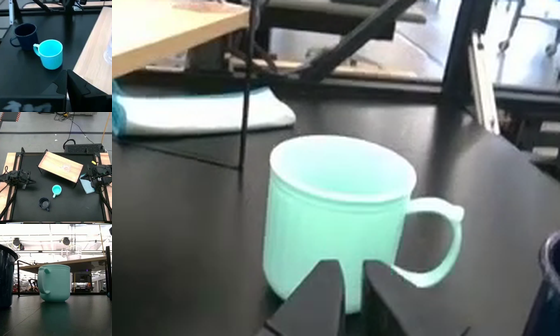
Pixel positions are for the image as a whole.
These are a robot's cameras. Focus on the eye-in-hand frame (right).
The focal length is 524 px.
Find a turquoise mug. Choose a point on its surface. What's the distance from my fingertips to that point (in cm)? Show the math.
Where the fingertips would meet: pixel (353, 289), depth ≈ 11.0 cm
Turquoise mug: pixel (340, 216), depth ≈ 27.1 cm
Ahead = object depth - fingertip depth = 27.1 - 11.0 = 16.1 cm
Right of the fingertips ≈ 0.8 cm
Down from the fingertips ≈ -0.9 cm
Distance = sqrt(ahead^2 + right^2 + down^2) = sqrt(16.1^2 + 0.8^2 + (-0.9)^2) = 16.1 cm
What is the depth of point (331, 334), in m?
0.072
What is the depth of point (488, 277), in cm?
37.5
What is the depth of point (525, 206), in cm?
48.5
